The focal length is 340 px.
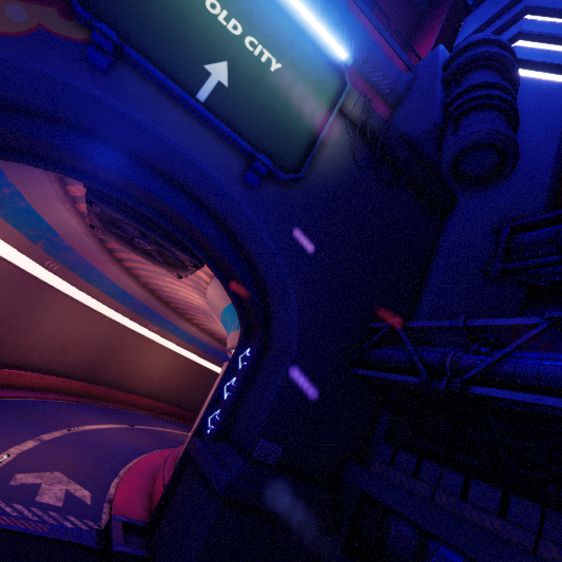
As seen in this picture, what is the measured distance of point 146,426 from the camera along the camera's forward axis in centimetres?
3287

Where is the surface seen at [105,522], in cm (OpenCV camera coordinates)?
(-674, 939, 1300)

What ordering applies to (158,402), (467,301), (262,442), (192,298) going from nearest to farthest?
(262,442) → (467,301) → (192,298) → (158,402)

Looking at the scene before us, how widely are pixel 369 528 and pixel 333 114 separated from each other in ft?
46.5

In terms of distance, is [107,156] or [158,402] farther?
[158,402]

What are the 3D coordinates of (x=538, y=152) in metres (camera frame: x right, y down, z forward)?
(12.67, -6.28, 16.14)

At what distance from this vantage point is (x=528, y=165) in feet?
52.2

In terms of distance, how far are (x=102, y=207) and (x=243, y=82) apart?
8051 millimetres

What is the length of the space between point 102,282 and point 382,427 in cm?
2646

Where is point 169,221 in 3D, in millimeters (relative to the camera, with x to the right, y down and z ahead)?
(-4712, -2464, 14986)

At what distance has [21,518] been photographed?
11083 mm

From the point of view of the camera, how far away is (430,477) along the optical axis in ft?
29.8

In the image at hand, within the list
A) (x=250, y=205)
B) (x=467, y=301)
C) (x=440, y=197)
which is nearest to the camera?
(x=250, y=205)

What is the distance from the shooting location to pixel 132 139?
456 inches

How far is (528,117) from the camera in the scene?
17.2 meters

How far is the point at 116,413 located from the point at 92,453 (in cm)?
1431

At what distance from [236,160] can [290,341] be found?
641 cm

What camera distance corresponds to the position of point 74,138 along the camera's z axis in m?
11.9

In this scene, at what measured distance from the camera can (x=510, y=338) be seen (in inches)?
496

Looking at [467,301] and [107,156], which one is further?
[467,301]

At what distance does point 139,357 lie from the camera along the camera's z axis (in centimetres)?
3965

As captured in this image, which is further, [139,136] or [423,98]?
[423,98]

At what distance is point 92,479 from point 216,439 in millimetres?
8449
